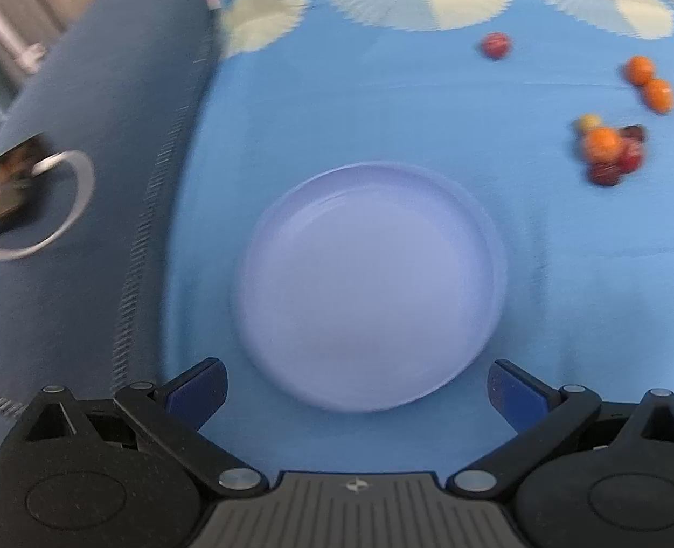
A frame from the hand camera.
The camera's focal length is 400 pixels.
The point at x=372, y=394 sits 264 mm from the camera.
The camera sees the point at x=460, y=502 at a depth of 54 mm.
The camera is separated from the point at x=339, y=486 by 60 mm.
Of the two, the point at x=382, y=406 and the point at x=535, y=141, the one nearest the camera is the point at x=382, y=406.
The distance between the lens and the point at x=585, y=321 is 258 mm.
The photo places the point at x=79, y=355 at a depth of 233 mm.
